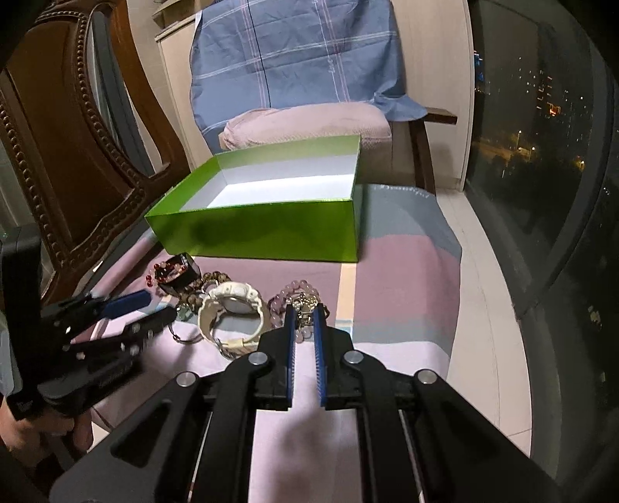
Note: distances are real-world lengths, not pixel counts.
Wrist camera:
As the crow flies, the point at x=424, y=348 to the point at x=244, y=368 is 14.3 centimeters.
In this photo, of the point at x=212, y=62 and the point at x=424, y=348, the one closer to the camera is the point at x=424, y=348.
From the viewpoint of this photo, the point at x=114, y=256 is 26.6 centimeters away.
